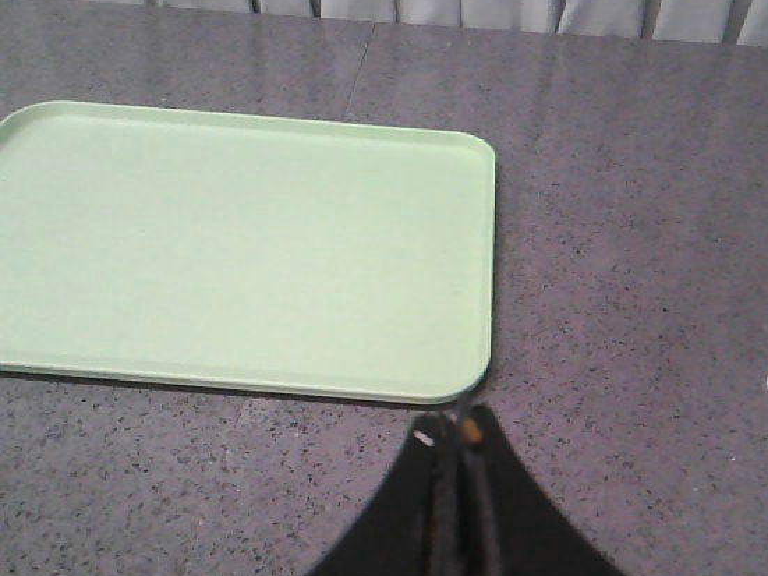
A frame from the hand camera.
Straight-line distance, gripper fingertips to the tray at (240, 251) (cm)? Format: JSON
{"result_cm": 35.0}
